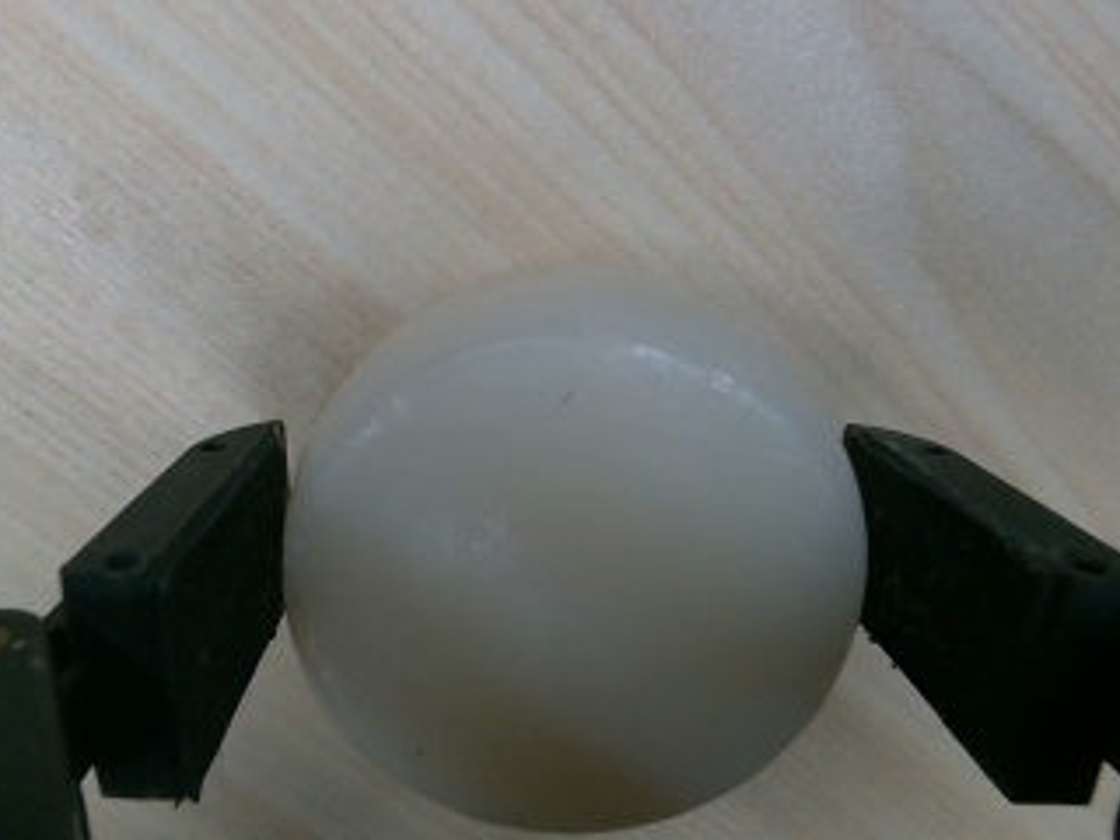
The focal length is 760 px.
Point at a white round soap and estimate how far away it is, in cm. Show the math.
Pixel: (575, 544)
Edge pixels: (312, 437), (834, 674)
Size in pixels = √((834 − 312)² + (674 − 437)²) = 573 px
True size ≈ 5.7 cm
Depth = focal length × true size ÷ size in pixels = 760 × 5.7 ÷ 573 = 7.6 cm
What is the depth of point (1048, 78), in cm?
9.7
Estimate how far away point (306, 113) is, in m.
0.10
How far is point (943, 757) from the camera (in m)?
0.13
